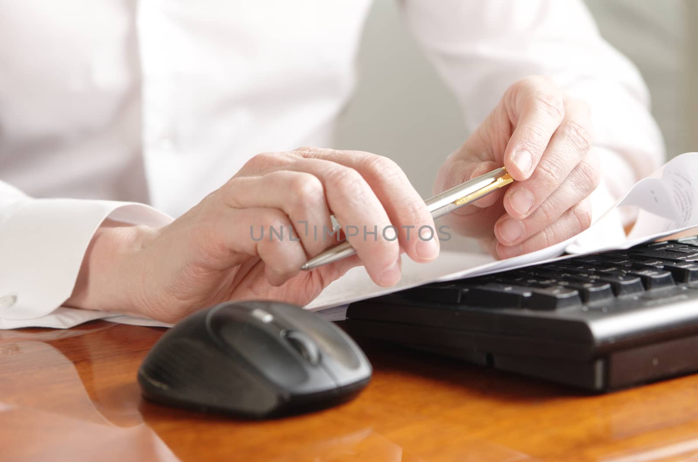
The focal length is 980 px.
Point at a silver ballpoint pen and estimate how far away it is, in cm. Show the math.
Location: (435, 208)
Endpoints: (301, 267), (508, 175)
Apparent size = √((508 − 301)² + (267 − 175)²) = 227 px
Actual size ≈ 11.8 cm
Depth = focal length × actual size ÷ apparent size = 980 × 11.8 ÷ 227 = 50.9 cm
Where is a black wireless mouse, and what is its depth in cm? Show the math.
Location: (253, 362)
Endpoints: (140, 366), (368, 362)
Apparent size = √((368 − 140)² + (366 − 362)²) = 228 px
Actual size ≈ 8.7 cm
Depth = focal length × actual size ÷ apparent size = 980 × 8.7 ÷ 228 = 37.4 cm
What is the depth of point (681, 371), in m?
0.392
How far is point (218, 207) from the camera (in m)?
0.471
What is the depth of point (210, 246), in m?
0.465
